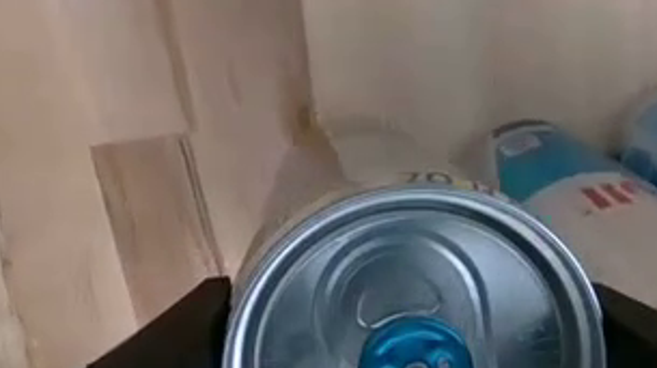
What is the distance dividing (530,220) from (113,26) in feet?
0.70

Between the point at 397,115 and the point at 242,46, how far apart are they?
7.3 centimetres

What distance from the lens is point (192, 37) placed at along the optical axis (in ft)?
0.87

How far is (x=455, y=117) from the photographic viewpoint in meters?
0.23

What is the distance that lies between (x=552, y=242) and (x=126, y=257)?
0.771ft

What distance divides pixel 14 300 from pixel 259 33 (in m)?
0.15

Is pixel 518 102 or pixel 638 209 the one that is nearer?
pixel 638 209

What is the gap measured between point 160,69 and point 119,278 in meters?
0.09

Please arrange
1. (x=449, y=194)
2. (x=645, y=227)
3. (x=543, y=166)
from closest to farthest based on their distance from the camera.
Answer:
(x=449, y=194) → (x=645, y=227) → (x=543, y=166)

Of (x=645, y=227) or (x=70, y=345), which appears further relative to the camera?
(x=70, y=345)

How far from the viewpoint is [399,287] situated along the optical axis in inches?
3.59

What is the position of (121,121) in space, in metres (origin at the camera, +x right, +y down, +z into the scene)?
(-0.080, -0.024, 0.275)

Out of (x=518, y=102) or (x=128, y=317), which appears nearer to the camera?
(x=518, y=102)

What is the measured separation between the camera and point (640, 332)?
8.3 centimetres

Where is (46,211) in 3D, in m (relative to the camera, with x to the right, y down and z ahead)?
(-0.114, 0.011, 0.287)

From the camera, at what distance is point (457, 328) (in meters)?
0.09

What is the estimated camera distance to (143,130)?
0.907ft

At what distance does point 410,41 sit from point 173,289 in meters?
0.15

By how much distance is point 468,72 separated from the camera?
0.734ft

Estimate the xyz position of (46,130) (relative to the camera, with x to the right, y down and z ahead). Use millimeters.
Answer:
(-110, -21, 276)

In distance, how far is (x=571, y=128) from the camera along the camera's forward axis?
0.23m

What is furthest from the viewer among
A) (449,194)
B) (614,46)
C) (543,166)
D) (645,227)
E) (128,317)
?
(128,317)

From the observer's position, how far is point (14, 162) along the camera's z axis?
280mm
